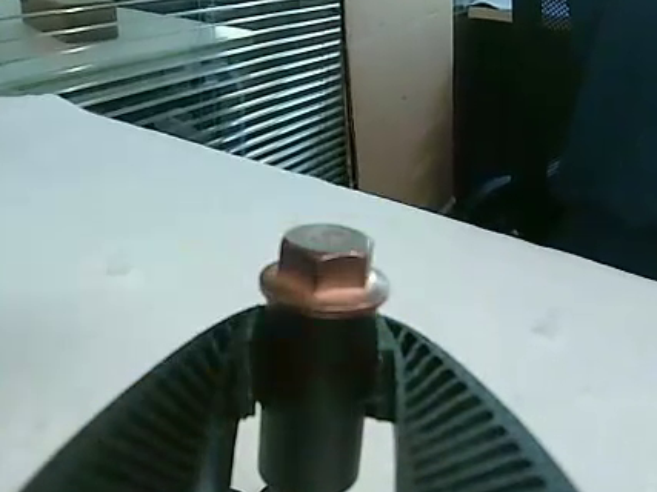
Looking at the surface at column 330, row 277 and the surface at column 646, row 34, the one further back is the surface at column 646, row 34.
In this image, the depth of the black cylindrical sleeve at column 316, row 415 is roughly 4.8 in.
Measured from the camera, the surface at column 86, row 237 is 18.4 in away.
The distance separating the copper-coloured hex-head bolt at column 325, row 271 and the black cylindrical sleeve at column 316, row 415 is roughly 1.1 in.
The depth of the copper-coloured hex-head bolt at column 325, row 271 is 4.4 in.
